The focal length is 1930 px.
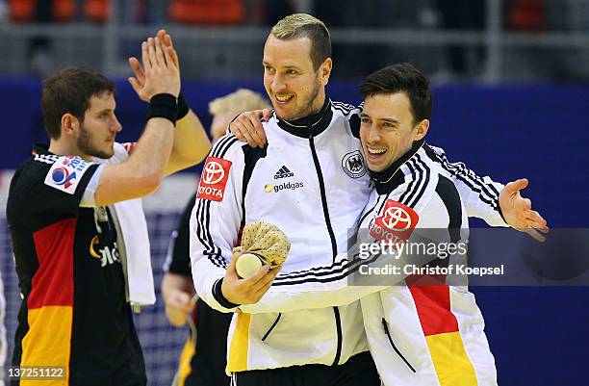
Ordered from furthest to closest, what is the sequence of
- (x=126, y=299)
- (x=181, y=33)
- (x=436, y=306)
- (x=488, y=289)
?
1. (x=181, y=33)
2. (x=488, y=289)
3. (x=126, y=299)
4. (x=436, y=306)

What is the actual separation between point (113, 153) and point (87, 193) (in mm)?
820

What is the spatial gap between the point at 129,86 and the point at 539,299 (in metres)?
3.77

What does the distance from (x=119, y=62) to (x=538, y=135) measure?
16.8 feet

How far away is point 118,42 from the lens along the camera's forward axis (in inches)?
736

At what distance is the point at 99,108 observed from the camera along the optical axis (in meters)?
9.02

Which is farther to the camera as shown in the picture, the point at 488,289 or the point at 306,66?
the point at 488,289

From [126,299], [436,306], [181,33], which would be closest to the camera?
[436,306]

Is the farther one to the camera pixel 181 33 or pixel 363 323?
pixel 181 33

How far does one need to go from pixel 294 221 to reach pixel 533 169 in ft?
24.7

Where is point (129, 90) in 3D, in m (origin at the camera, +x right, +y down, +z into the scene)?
(-1.32, -0.82, 15.46)

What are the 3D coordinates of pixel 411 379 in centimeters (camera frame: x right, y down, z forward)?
(44, 71, 729)

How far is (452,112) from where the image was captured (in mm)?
15148

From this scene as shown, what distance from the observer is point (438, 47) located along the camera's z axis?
19.3 meters

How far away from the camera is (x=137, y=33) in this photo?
1856 centimetres

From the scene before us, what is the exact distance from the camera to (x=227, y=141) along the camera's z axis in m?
7.82

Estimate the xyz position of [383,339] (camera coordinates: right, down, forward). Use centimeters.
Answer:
(34, 56, 742)

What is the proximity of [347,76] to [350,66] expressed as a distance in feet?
0.34

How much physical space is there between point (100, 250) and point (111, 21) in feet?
32.4

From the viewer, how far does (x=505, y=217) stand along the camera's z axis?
25.8 feet

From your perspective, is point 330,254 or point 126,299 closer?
point 330,254

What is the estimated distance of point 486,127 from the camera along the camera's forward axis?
15.0 m

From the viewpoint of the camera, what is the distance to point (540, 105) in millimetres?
15008
